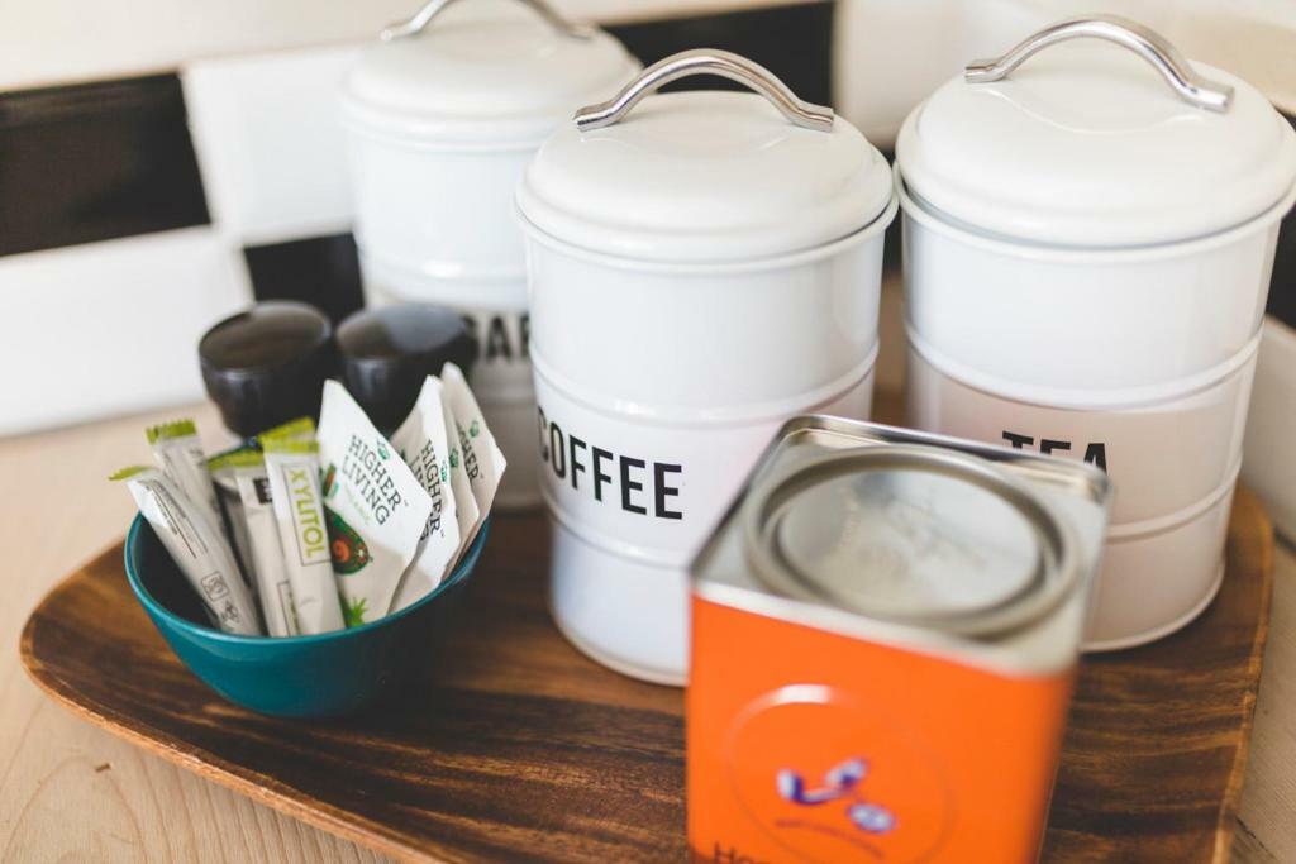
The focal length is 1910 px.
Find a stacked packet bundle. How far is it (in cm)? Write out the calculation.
Pixel: (322, 510)
Opposite edges: (162, 542), (504, 468)
Apparent size = √((504 − 162)² + (542 − 468)²) = 350 px
Real size ≈ 10.9 cm
Distance from the camera = focal length × real size / apparent size = 1910 × 10.9 / 350 = 59.5 cm
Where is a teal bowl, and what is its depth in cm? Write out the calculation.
Pixel: (294, 658)
Opposite edges: (155, 625), (434, 658)
Apparent size = √((434 − 155)² + (658 − 625)²) = 281 px
Real size ≈ 8.3 cm
Distance from the camera = focal length × real size / apparent size = 1910 × 8.3 / 281 = 56.4 cm
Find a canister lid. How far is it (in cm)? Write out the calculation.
Pixel: (704, 170)
Opposite edges: (525, 175), (887, 167)
Apparent size = √((887 − 525)² + (175 − 167)²) = 362 px
Real size ≈ 10.3 cm
Distance from the camera = focal length × real size / apparent size = 1910 × 10.3 / 362 = 54.3 cm
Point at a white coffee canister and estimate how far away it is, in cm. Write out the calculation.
Pixel: (689, 325)
Opposite edges: (595, 657), (756, 66)
Apparent size = √((756 − 595)² + (657 − 66)²) = 613 px
Real size ≈ 17.8 cm
Distance from the camera = focal length × real size / apparent size = 1910 × 17.8 / 613 = 55.5 cm
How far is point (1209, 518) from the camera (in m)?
0.588
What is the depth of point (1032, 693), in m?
0.453
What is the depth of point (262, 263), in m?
0.760
